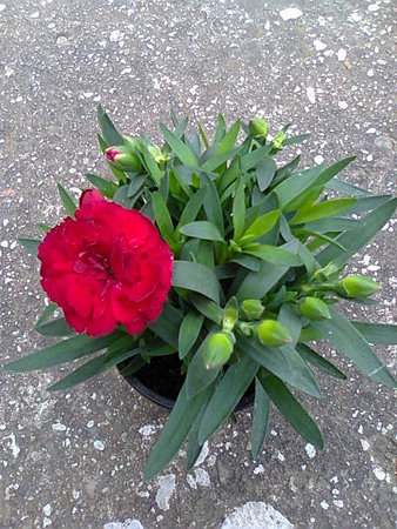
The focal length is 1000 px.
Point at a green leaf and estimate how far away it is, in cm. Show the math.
Location: (175, 430)
Edge pixels: (146, 479), (209, 387)
Size in pixels = sqrt((209 - 146)**2 + (479 - 387)**2) = 112 px
True size ~ 6.5 cm
Distance from the camera = focal length * true size / size in pixels = 1000 * 6.5 / 112 = 58.0 cm
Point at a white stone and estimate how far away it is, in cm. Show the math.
Location: (165, 490)
Edge pixels: (161, 509), (169, 474)
Size in pixels = sqrt((169 - 161)**2 + (509 - 474)**2) = 36 px
True size ~ 2.5 cm
Distance from the camera = focal length * true size / size in pixels = 1000 * 2.5 / 36 = 69.4 cm
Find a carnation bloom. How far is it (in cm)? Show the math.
Location: (106, 267)
Edge pixels: (75, 212), (143, 328)
Size in pixels = sqrt((143 - 75)**2 + (328 - 212)**2) = 134 px
True size ~ 6.5 cm
Distance from the camera = focal length * true size / size in pixels = 1000 * 6.5 / 134 = 48.5 cm
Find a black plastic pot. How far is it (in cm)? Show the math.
Location: (168, 382)
Edge pixels: (119, 370), (253, 400)
Size in pixels = sqrt((253 - 119)**2 + (400 - 370)**2) = 137 px
True size ~ 9.3 cm
Distance from the camera = focal length * true size / size in pixels = 1000 * 9.3 / 137 = 67.9 cm
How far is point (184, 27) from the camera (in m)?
0.937
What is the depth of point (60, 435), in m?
0.723
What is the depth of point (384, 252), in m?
0.787
